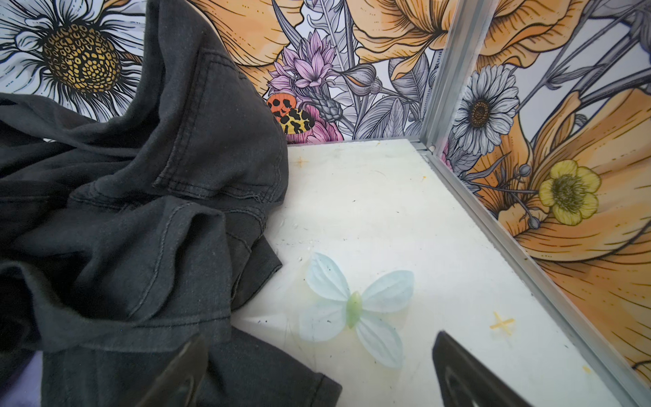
1. Looking at this photo, what's the depth of the pale butterfly in centimeters? Write N/A for anything that's not in the picture.
Maybe 20.3 cm.
2. Find a dark hem. Give the pixel, then the depth in centimeters. Write N/A for anything that's not in the picture.
column 247, row 373, 14.8 cm
